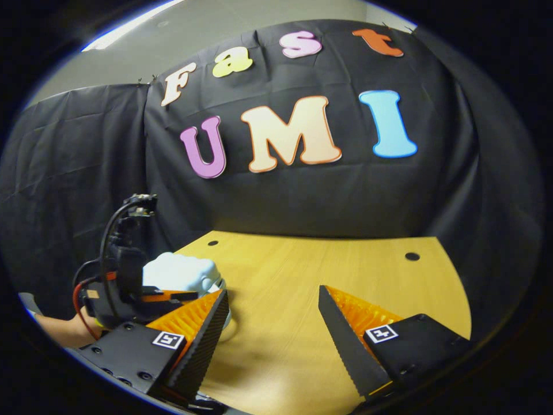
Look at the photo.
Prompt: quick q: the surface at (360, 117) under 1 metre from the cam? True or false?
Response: true

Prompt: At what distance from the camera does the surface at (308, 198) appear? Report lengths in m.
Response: 0.707 metres

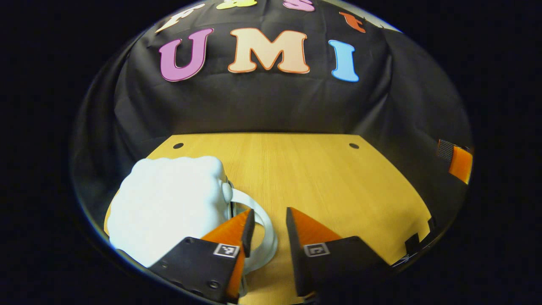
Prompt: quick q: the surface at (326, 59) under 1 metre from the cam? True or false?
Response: true

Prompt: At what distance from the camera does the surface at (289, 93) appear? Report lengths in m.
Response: 0.529 metres

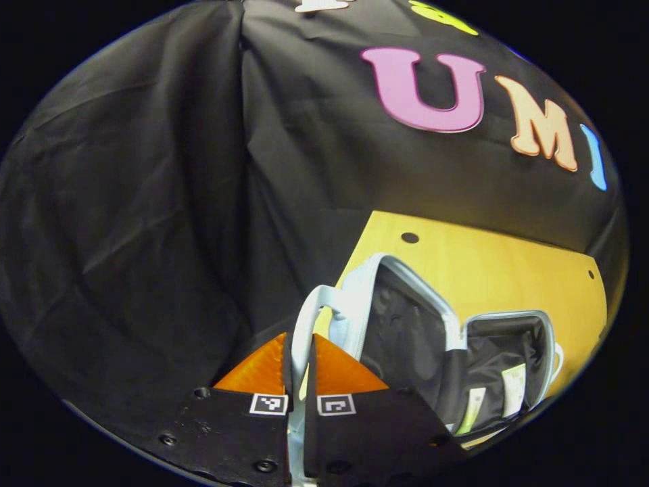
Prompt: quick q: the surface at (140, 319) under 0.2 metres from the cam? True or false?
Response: false

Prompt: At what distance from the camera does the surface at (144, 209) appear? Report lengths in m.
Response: 0.347 metres

